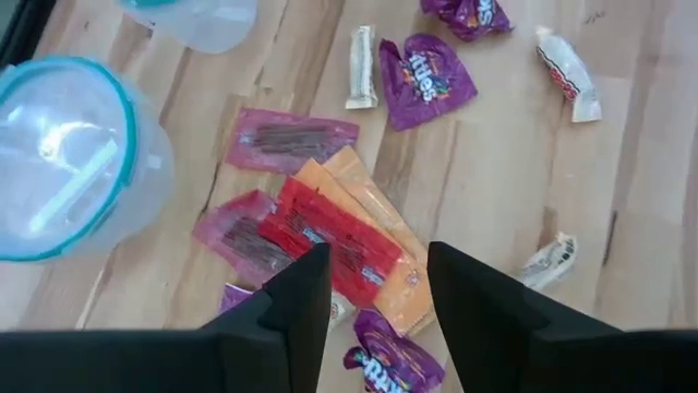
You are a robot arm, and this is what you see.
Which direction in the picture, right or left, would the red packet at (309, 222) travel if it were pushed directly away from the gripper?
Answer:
left
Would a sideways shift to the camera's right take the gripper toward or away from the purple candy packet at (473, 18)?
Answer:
toward
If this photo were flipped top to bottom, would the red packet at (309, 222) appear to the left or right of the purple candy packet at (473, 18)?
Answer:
left
